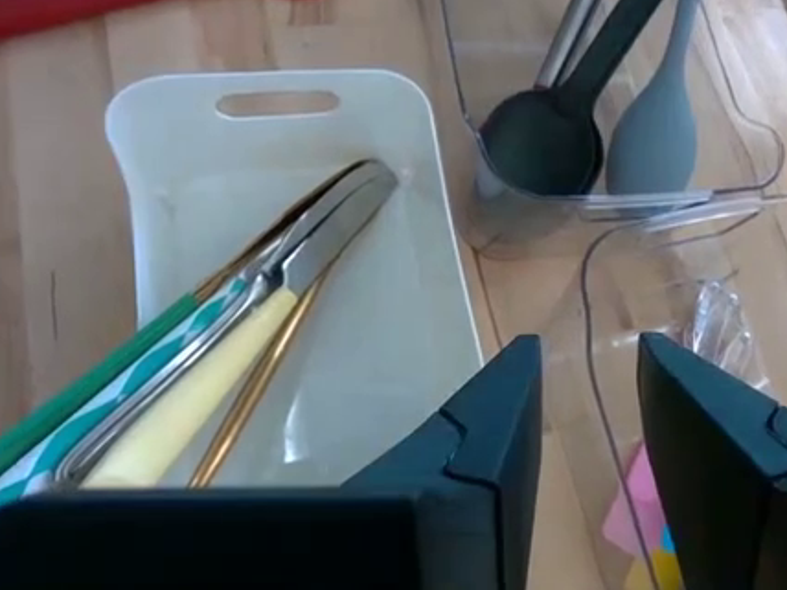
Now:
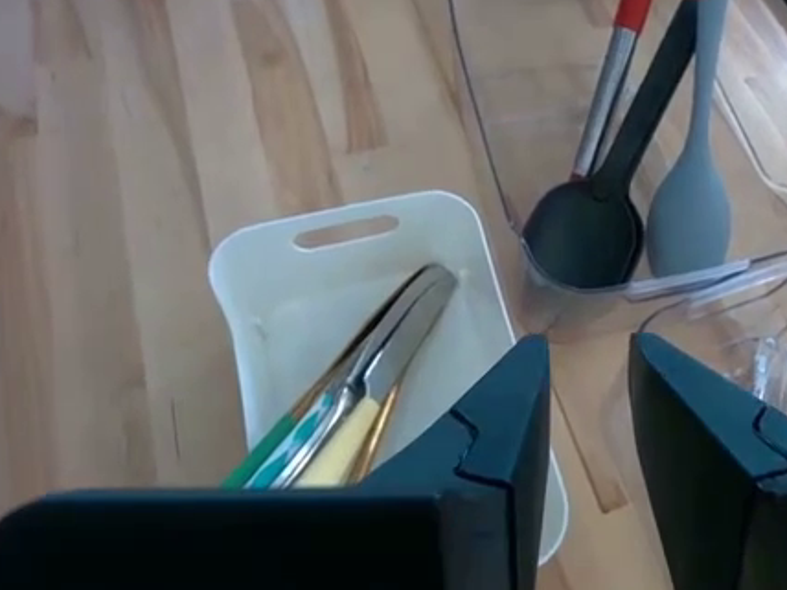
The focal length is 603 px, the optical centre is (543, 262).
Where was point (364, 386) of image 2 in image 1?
[282, 276]
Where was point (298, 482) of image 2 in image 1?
[195, 369]
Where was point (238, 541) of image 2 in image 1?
on the gripper
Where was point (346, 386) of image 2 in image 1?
[261, 274]
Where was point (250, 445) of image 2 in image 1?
[141, 323]
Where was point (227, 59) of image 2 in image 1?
out of view
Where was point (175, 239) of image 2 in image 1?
[70, 90]
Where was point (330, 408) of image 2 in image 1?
[239, 295]
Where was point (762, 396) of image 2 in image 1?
[699, 338]
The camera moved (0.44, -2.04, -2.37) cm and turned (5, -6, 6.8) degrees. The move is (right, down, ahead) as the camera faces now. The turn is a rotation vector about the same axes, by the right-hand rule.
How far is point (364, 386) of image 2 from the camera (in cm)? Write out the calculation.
Match in image 1: (282, 276)
Lens distortion: small
Without the rotation = (282, 276) rotated by (-5, 6, -6.8) degrees = (359, 354)
Parallax in y = 354 - 386 = -32 px
Pixels from centre = 354 - 262 = 92 px
Depth = (focal length × move down - pixels from centre × move ahead) / parallax = (603 × (-2.04) - 92 × (-2.37)) / (-32) = (-1230.12 - (-218.04)) / (-32) = -1012.08 / (-32) = 31.6 cm
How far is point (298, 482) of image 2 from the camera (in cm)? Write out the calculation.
Match in image 1: (195, 369)
Lens distortion: small
Without the rotation = (195, 369) rotated by (-5, 6, -6.8) degrees = (285, 453)
Parallax in y = 453 - 482 = -29 px
Pixels from centre = 453 - 262 = 191 px
Depth = (focal length × move down - pixels from centre × move ahead) / parallax = (603 × (-2.04) - 191 × (-2.37)) / (-29) = (-1230.12 - (-452.67)) / (-29) = -777.45 / (-29) = 26.8 cm
